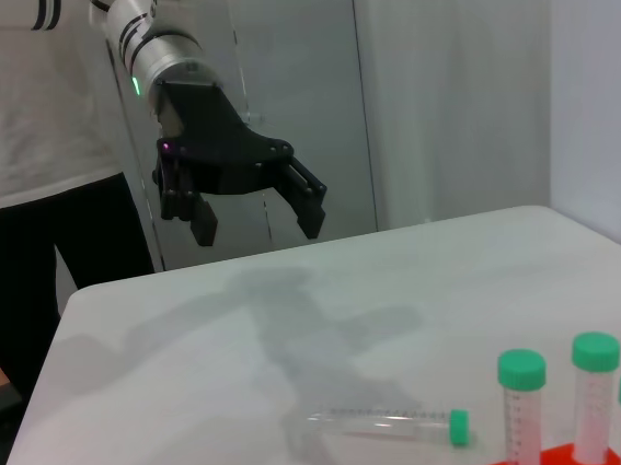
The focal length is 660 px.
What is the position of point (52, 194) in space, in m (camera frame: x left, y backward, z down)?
(0.425, -1.106, -0.063)

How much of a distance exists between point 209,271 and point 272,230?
4.426ft

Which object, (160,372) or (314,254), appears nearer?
(160,372)

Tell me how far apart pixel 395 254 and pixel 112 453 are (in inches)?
16.01

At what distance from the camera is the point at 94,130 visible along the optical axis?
3.772 feet

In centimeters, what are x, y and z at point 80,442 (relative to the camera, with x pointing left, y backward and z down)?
(17.7, -51.6, 16.2)

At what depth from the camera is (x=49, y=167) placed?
1096mm

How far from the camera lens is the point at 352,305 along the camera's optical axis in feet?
2.214

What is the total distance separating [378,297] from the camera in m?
0.687

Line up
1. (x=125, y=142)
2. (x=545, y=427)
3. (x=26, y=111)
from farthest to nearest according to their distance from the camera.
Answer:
(x=125, y=142), (x=26, y=111), (x=545, y=427)

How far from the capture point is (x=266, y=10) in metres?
1.858

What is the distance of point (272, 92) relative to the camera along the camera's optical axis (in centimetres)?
195.1

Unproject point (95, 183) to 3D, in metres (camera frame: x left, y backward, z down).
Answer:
(0.375, -1.171, -0.086)

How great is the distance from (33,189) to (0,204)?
0.054 meters

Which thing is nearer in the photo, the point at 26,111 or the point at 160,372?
the point at 160,372

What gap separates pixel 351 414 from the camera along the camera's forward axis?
0.505 metres

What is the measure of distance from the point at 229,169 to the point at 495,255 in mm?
423

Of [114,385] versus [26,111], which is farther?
[26,111]

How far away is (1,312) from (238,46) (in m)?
1.028

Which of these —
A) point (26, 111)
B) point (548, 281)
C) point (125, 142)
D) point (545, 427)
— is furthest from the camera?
point (125, 142)

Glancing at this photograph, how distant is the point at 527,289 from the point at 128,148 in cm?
152.2

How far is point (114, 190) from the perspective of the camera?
1.211 metres

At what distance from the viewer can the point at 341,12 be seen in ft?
6.092
